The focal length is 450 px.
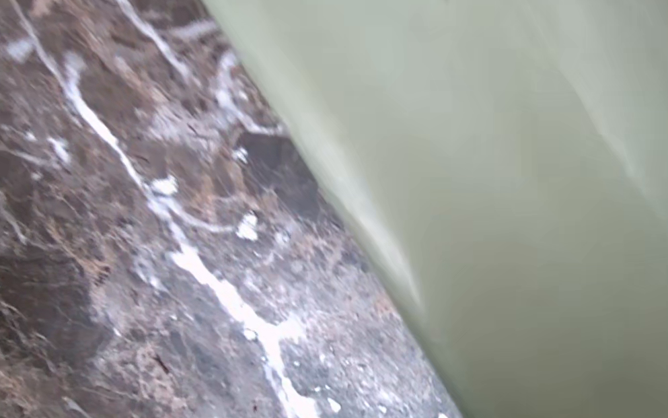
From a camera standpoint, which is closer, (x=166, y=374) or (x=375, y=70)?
(x=375, y=70)

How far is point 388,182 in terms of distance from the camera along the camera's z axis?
8.9 cm

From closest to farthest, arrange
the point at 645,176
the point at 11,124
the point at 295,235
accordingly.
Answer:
the point at 645,176
the point at 295,235
the point at 11,124

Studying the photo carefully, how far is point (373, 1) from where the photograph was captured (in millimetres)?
87

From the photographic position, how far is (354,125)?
0.295 feet

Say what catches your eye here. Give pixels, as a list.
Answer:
- green box (593, 120)

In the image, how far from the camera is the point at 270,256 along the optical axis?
6.82 inches

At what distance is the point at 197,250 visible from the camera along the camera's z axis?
0.184 metres

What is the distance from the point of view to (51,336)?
215 mm

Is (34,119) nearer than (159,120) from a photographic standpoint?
No

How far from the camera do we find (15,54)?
210mm

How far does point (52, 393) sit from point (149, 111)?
0.137m

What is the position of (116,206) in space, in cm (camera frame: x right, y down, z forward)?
(-9.0, 0.0, 19.7)

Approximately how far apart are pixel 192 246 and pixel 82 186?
5.8cm

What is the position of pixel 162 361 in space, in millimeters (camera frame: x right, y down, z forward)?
(-74, 62, 194)

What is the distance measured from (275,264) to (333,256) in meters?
0.024

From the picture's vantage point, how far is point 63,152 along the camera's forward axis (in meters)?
0.205

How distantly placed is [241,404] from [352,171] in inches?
5.08
